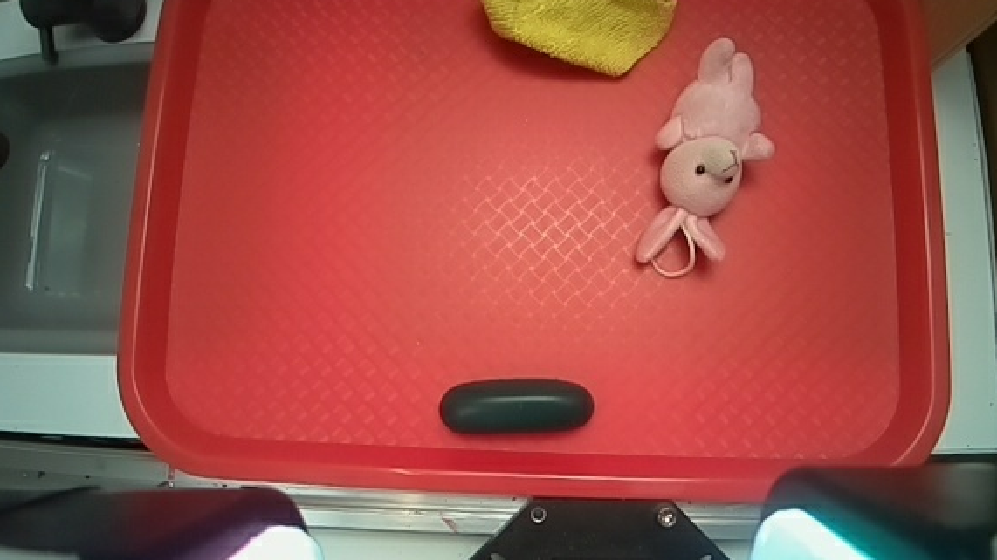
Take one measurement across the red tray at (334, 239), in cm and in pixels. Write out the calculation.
Real size ~ 42.2 cm
Edge pixels: (135, 193), (938, 215)
Size in the image = sqrt((938 - 135)**2 + (215 - 193)**2) = 803 px
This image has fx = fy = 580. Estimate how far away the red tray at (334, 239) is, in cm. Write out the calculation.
Depth = focal length * real size / size in the image = 580 * 42.2 / 803 = 30.5 cm
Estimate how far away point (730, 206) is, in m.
0.304
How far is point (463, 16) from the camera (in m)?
0.317
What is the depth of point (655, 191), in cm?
30.5
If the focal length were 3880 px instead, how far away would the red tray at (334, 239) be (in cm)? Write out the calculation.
Depth = focal length * real size / size in the image = 3880 * 42.2 / 803 = 203.9 cm
